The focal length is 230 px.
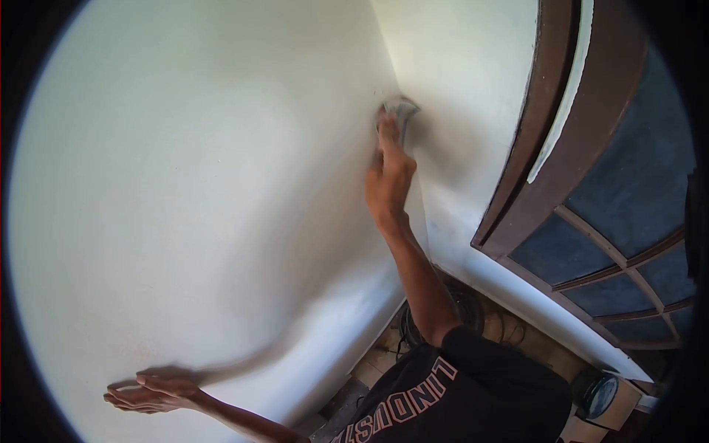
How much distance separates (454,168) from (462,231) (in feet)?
1.096

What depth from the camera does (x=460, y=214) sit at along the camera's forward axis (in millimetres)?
577

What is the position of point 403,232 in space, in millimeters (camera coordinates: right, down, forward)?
(70, 9, 329)

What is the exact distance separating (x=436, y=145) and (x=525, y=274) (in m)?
0.530

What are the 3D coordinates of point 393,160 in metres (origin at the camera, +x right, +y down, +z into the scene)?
(0.050, -0.087, 0.289)

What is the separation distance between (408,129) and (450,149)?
85mm

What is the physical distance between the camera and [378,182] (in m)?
0.303

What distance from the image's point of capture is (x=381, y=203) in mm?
313

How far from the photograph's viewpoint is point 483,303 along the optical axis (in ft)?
4.120

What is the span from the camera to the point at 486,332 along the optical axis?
1175 mm

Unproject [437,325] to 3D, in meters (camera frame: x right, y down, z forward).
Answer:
(0.138, 0.169, 0.343)

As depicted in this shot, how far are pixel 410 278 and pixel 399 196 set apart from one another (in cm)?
12.9

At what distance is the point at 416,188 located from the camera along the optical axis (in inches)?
23.54

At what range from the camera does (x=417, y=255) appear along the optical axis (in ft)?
1.087

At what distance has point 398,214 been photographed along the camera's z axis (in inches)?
12.63

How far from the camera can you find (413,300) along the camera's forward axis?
35.5 centimetres
